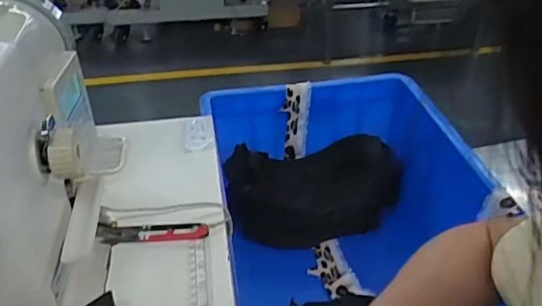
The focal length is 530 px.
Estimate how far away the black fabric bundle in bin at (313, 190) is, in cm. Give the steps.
Edges: (227, 199), (401, 185)
True size: about 28.9 cm
Size in pixels = sqrt((401 - 227)^2 + (199 - 185)^2) = 175 px
Depth = focal length * true size / size in pixels = 530 * 28.9 / 175 = 87.5 cm
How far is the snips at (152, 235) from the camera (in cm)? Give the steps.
Edges: (95, 233), (209, 233)
True size: about 11.2 cm
Size in pixels = 209 - 95 = 114 px
Depth = focal length * true size / size in pixels = 530 * 11.2 / 114 = 52.1 cm
